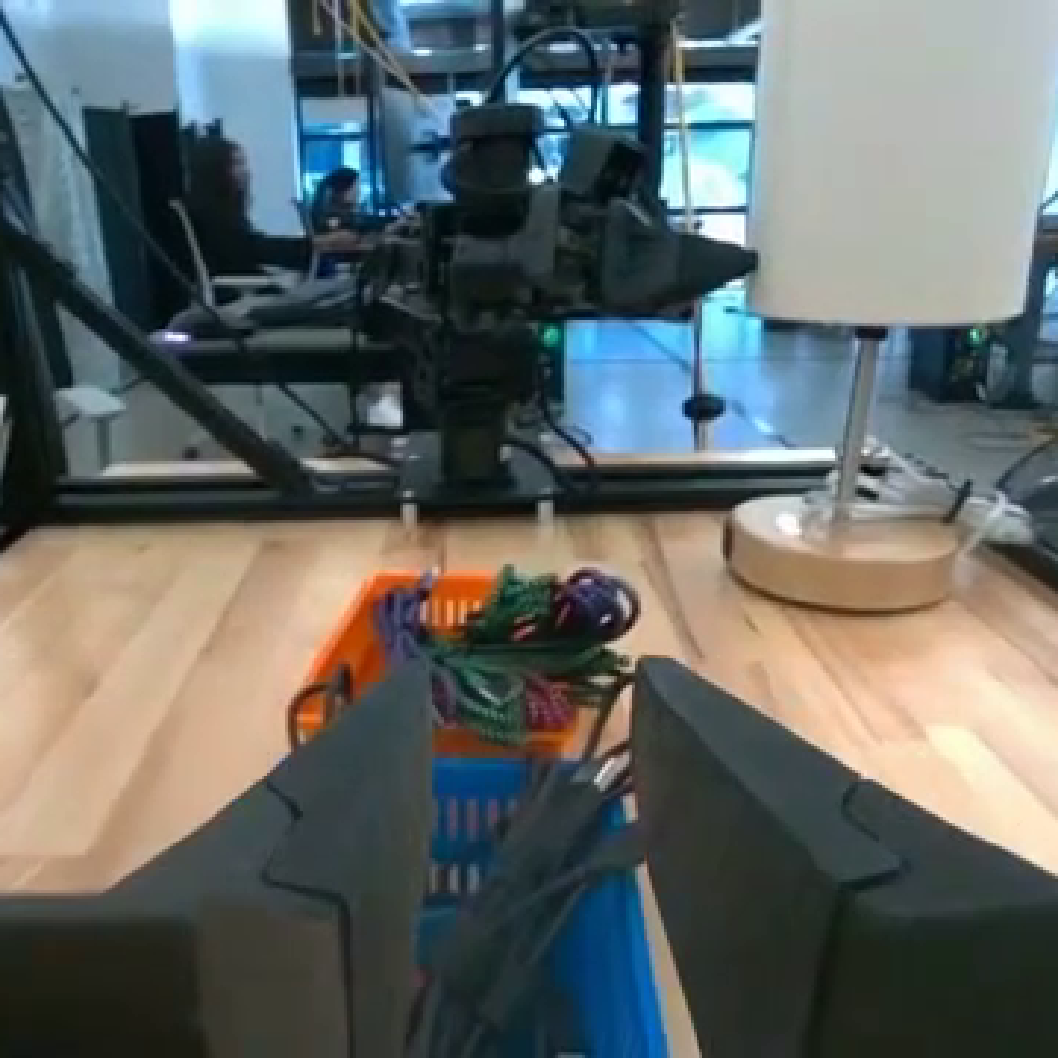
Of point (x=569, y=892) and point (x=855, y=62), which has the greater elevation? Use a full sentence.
Of point (x=569, y=892) and point (x=855, y=62), point (x=855, y=62) is higher.
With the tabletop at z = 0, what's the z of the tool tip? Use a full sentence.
To bring its tips level with the tabletop, the hand must descend 20.1 centimeters.
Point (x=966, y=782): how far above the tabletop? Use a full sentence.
Relative to the tabletop, the height of point (x=966, y=782) is 0.0 centimeters.
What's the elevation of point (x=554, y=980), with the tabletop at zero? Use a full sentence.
Measured up from the tabletop, point (x=554, y=980) is at 4.5 centimeters.
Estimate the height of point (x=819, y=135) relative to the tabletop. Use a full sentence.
Measured up from the tabletop, point (x=819, y=135) is at 26.7 centimeters.
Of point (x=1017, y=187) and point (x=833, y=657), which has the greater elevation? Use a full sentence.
Of point (x=1017, y=187) and point (x=833, y=657), point (x=1017, y=187) is higher.
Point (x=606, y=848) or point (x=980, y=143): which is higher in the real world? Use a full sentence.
Of point (x=606, y=848) and point (x=980, y=143), point (x=980, y=143) is higher.
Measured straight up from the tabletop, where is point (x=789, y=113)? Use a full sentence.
Measured up from the tabletop, point (x=789, y=113) is at 27.9 centimeters.
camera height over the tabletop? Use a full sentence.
The camera is 25.8 centimeters above the tabletop.
